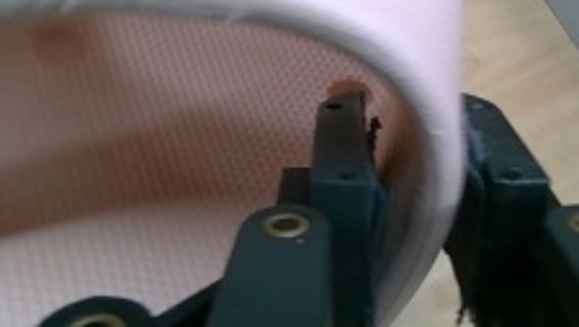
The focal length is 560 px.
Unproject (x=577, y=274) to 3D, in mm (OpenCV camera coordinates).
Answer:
(33, 13, 62)

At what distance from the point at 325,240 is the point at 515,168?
29 mm

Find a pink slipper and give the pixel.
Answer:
[189, 16]

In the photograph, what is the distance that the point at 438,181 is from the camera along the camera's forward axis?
0.266 feet

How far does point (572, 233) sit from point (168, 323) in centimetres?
5.1

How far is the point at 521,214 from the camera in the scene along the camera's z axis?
2.91 inches

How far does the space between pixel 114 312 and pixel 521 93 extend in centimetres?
14.3

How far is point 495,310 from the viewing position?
0.08 m

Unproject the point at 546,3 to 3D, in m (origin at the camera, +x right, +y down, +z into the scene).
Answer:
(0.090, -0.056, 0.184)

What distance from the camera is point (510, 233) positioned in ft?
0.25

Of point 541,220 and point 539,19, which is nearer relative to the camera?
point 541,220

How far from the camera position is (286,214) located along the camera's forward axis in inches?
3.01

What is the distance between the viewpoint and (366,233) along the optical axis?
0.08m

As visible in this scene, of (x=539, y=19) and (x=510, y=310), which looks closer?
(x=510, y=310)

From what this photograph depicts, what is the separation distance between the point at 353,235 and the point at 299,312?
0.063ft

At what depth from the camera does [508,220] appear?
7.4cm

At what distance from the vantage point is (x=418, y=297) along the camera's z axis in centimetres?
13.8
